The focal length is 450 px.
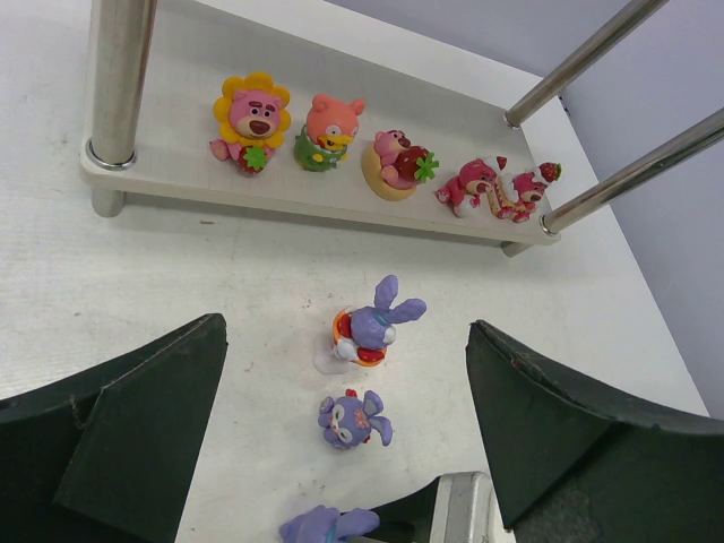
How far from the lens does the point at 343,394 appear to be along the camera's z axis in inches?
15.02

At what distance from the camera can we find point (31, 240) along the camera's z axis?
308mm

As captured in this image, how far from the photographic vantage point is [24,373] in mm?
277

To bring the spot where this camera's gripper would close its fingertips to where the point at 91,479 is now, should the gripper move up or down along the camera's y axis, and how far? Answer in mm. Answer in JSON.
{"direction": "down", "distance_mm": 18}

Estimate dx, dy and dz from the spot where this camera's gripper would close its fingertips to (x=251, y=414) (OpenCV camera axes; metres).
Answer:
(-0.077, 0.088, 0.187)

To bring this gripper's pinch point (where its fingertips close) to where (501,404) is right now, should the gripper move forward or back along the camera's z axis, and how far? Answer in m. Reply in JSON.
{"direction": "back", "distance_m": 0.038}

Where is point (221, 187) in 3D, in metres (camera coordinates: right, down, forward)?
(-0.102, -0.066, 0.327)

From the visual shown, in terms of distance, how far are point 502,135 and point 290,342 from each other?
15.08 inches

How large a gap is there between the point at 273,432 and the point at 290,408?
2.3 centimetres

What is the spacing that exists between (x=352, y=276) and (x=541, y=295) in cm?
28.3

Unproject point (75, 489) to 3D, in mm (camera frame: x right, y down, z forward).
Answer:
(-47, 35, 73)

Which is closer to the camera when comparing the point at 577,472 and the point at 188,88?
the point at 577,472

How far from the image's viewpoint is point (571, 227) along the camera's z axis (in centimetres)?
68.6

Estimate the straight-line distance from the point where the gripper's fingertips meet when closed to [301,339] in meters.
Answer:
0.239

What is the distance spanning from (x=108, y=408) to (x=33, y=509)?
1.9 cm

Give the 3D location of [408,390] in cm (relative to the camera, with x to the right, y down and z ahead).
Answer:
(4.6, 10.7, 41.7)

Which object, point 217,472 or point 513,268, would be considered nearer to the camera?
point 217,472

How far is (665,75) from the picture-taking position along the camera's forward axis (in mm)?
757

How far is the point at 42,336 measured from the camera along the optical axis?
289 millimetres

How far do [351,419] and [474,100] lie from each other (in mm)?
429

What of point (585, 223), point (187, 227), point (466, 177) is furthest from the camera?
point (585, 223)

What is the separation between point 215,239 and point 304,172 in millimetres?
95

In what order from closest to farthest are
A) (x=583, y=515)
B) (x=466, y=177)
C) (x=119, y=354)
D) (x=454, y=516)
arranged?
(x=583, y=515)
(x=454, y=516)
(x=119, y=354)
(x=466, y=177)

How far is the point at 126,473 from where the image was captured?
8.8 cm

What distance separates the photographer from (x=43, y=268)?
305 mm

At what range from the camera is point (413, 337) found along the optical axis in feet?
1.455

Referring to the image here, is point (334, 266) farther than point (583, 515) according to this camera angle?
Yes
